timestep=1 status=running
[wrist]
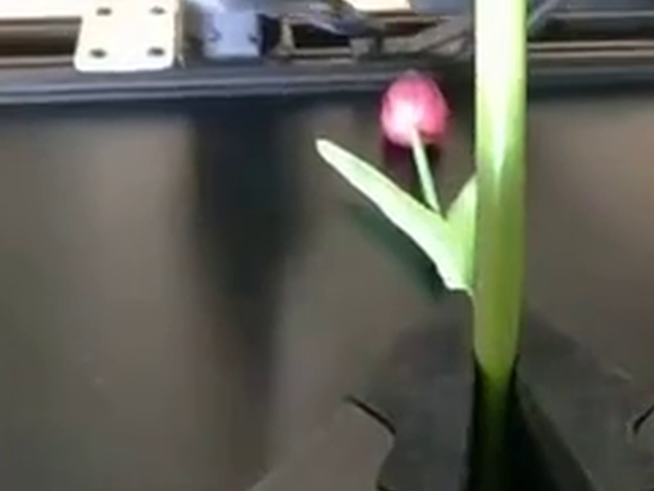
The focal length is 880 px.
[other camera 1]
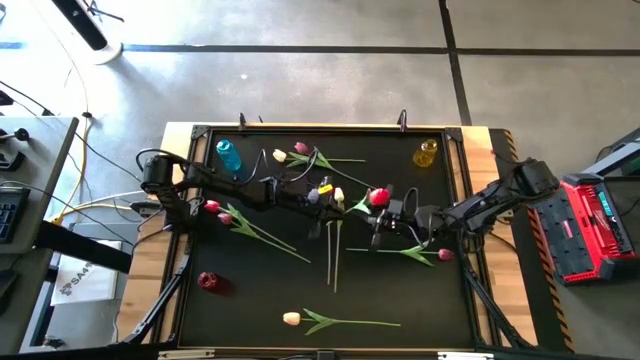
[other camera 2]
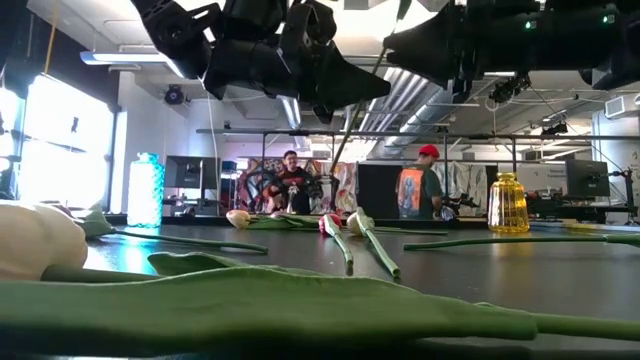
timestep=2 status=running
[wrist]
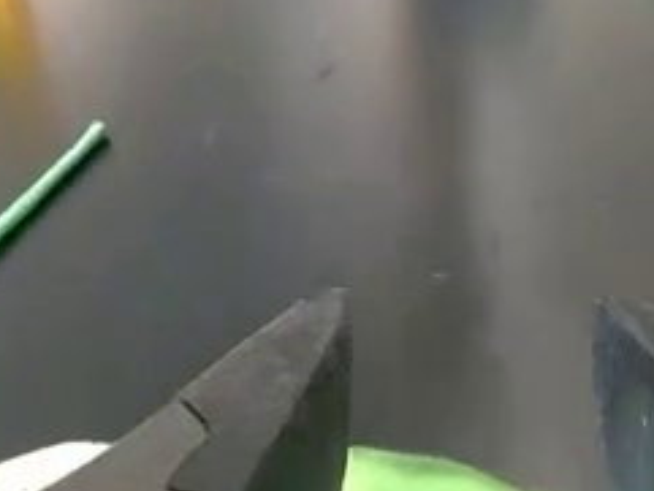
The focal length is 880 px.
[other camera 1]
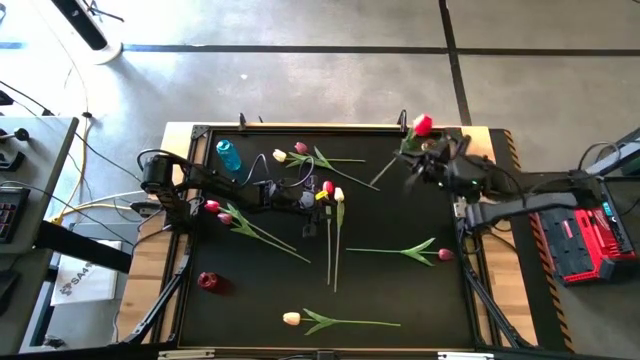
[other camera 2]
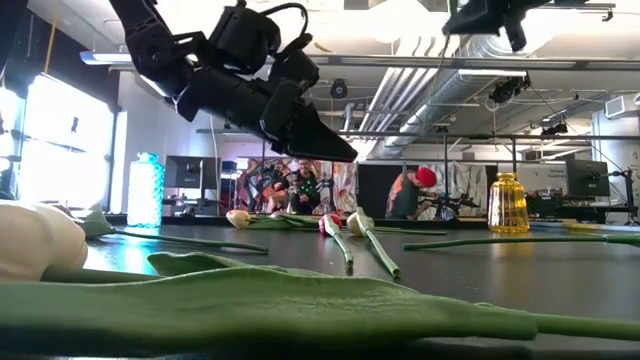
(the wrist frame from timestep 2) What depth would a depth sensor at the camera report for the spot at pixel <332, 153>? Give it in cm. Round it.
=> 27 centimeters
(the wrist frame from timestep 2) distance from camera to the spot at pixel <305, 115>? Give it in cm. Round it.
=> 29 centimeters
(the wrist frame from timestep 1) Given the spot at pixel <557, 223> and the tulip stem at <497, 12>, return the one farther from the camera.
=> The spot at pixel <557, 223>
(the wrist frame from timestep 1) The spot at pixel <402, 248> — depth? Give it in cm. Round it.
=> 38 centimeters
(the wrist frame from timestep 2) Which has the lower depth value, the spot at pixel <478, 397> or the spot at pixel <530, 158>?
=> The spot at pixel <478, 397>
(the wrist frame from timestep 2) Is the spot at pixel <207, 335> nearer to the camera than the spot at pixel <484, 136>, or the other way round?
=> The spot at pixel <207, 335>
